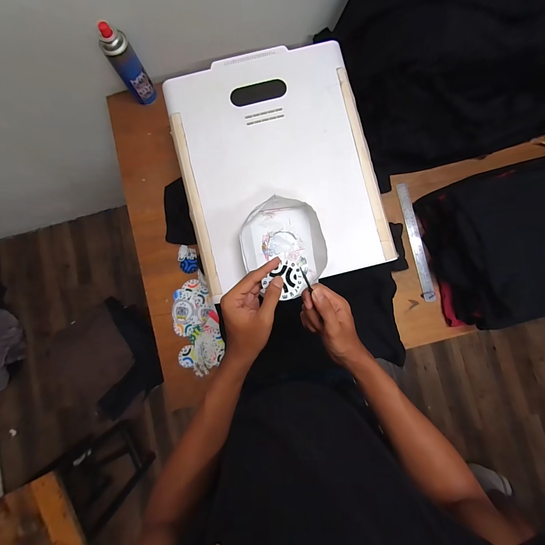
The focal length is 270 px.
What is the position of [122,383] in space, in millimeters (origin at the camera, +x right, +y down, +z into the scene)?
(-495, 367, 887)

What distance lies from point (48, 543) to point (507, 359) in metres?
2.151

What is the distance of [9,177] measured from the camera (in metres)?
1.442

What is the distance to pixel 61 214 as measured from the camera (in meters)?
1.772

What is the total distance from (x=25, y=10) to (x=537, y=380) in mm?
3233

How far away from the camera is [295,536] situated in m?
0.352

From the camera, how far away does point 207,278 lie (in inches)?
22.36

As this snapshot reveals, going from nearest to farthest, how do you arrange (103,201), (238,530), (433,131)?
(238,530) < (433,131) < (103,201)

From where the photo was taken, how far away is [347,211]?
1.850 feet

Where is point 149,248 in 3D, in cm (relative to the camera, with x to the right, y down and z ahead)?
(-33.0, -6.5, 72.4)

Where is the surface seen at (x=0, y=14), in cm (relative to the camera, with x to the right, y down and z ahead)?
(-124.4, -118.2, 123.0)

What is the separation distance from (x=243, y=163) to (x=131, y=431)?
4.789 feet

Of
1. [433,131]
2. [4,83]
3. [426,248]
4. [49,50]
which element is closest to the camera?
[433,131]

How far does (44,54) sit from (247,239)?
1817mm

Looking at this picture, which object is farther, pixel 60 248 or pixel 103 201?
pixel 103 201

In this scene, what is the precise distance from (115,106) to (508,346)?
6.783 ft

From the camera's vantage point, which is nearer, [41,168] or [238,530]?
[238,530]

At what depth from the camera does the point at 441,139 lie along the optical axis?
0.649m

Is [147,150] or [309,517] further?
[147,150]

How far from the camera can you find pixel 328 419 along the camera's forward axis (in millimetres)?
420

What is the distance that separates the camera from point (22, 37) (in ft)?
4.344

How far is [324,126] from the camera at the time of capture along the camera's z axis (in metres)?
0.574

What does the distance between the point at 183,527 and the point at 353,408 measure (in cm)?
27.0
